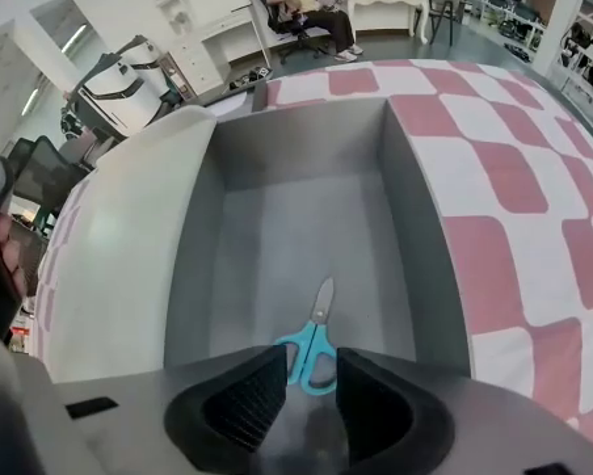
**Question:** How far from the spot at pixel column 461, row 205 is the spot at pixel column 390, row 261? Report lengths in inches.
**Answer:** 3.0in

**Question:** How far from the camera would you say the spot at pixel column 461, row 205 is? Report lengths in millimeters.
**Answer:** 126mm

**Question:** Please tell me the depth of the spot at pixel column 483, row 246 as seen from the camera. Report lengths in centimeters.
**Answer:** 10.9cm

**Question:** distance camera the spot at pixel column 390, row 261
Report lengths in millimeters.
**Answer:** 123mm

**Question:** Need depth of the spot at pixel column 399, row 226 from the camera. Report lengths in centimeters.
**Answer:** 12.5cm

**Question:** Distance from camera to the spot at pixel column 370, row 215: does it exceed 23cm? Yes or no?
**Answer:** no

